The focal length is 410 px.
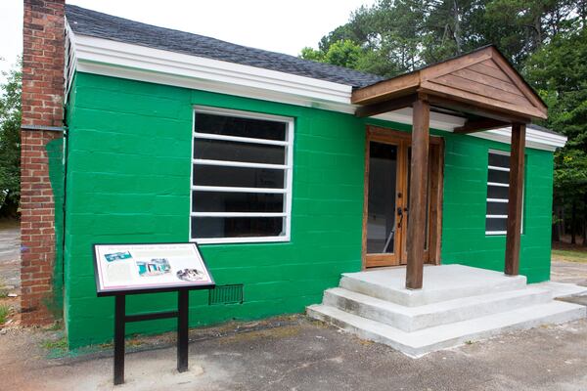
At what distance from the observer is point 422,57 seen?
81.8 feet

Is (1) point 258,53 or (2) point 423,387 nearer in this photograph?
(2) point 423,387

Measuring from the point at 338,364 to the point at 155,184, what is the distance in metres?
2.65

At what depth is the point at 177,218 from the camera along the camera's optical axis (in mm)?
4578

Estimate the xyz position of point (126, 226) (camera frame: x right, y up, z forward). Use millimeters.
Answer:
(-1760, -325, 4297)

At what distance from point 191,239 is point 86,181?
4.21 feet

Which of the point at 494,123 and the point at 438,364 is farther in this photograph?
the point at 494,123

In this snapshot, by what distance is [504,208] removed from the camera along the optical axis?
26.3ft

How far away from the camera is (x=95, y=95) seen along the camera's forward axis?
4.12 m

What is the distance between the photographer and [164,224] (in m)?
4.51

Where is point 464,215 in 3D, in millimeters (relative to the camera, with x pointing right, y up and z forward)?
(2979, -350, 7105)

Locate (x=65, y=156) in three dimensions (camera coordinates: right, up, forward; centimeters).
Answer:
(-286, 48, 510)

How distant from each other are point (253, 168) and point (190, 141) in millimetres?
926

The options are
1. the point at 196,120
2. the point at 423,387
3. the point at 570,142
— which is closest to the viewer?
the point at 423,387

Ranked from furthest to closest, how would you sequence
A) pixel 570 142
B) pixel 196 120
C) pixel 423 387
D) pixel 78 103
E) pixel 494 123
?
pixel 570 142, pixel 494 123, pixel 196 120, pixel 78 103, pixel 423 387

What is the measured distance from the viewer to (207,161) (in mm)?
4840

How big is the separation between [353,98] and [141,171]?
9.68 feet

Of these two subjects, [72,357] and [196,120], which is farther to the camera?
[196,120]

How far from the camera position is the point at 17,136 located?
25.0 meters

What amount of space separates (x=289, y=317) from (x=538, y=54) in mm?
20036

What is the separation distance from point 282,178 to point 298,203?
41 centimetres

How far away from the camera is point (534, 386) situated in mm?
3475

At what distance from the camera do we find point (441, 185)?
22.4ft
